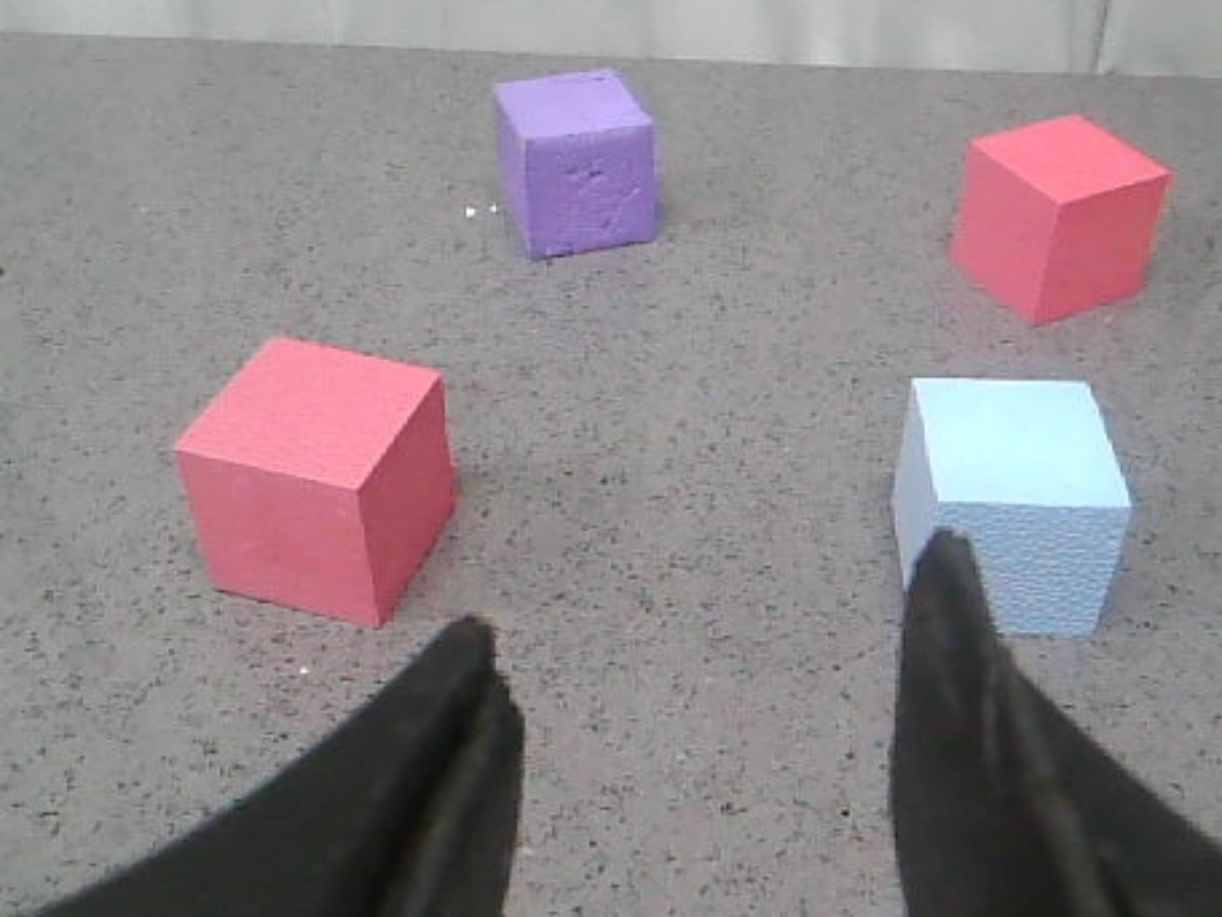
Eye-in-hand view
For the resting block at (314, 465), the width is 9.4 cm.
